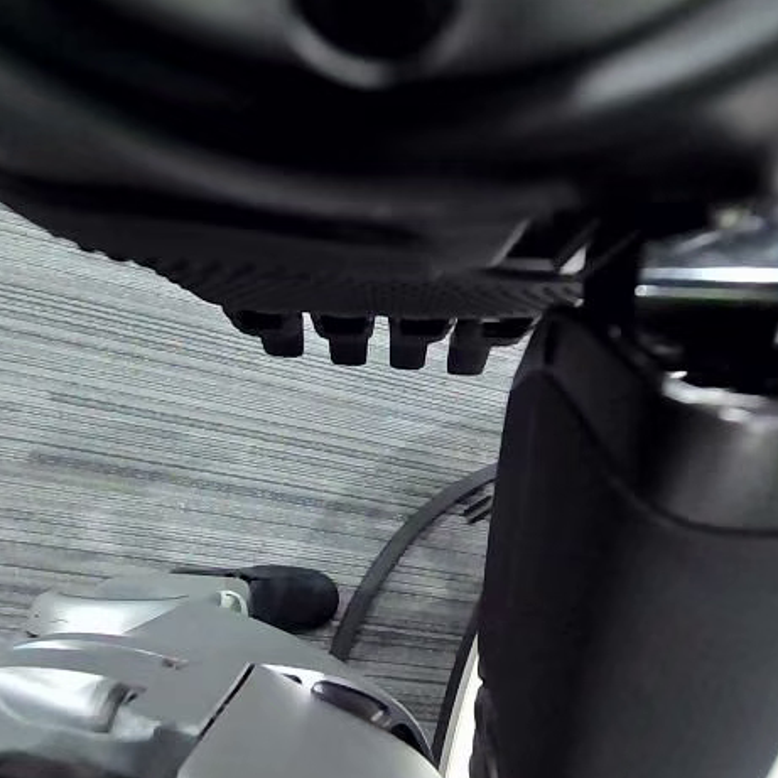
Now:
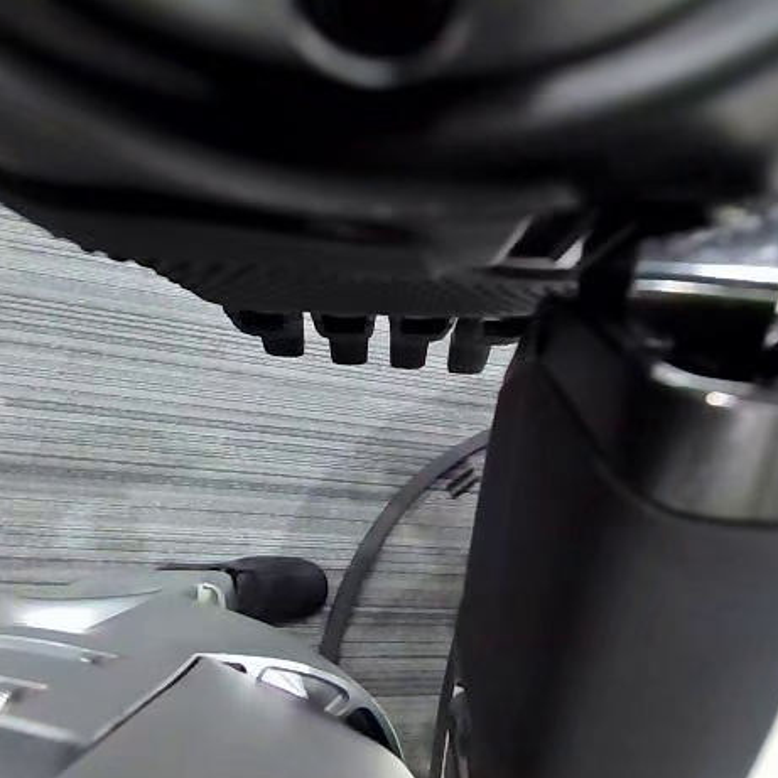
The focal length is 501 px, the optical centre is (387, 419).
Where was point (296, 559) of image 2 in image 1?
[310, 571]
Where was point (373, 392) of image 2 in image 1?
[397, 413]
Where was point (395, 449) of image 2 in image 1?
[415, 471]
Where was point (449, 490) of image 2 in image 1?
[465, 515]
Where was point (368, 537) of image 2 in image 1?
[382, 556]
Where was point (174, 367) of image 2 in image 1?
[209, 374]
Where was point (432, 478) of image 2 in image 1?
[450, 502]
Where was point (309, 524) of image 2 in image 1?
[325, 537]
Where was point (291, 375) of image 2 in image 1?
[319, 391]
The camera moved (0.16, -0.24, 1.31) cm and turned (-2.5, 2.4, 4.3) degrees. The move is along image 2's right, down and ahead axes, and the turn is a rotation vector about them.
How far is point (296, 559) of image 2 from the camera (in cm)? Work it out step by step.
Same point in image 1: (310, 571)
Lens distortion: small
With the camera's turn undone = (310, 571) rotated by (2.5, -2.4, -4.3) degrees = (300, 554)
Disparity in y = 554 − 559 = -5 px, too small to triangulate
Depth ≈ 58.9 cm
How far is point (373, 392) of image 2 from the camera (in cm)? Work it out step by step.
Same point in image 1: (397, 413)
Lens distortion: small
With the camera's turn undone = (397, 413) rotated by (2.5, -2.4, -4.3) degrees = (375, 391)
Disparity in x = 375 − 373 = 2 px, too small to triangulate
Depth ≈ 68.0 cm
